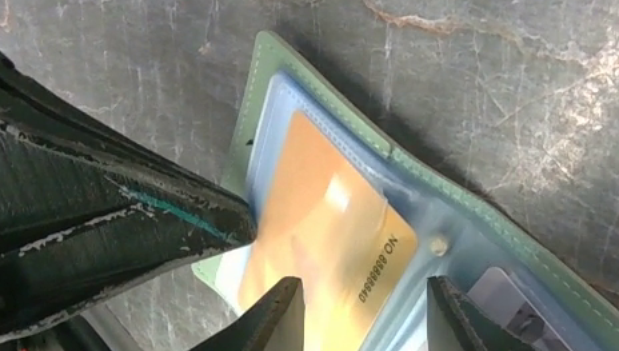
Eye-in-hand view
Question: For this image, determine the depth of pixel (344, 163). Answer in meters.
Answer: Roughly 0.153 m

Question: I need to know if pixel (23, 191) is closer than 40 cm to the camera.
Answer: Yes

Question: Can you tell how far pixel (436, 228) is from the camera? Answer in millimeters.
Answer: Roughly 139 mm

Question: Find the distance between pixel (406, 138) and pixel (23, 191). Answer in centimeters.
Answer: Roughly 10.3 cm

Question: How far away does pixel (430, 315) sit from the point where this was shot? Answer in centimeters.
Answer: Roughly 13.3 cm

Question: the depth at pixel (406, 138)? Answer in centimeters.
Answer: Roughly 15.2 cm

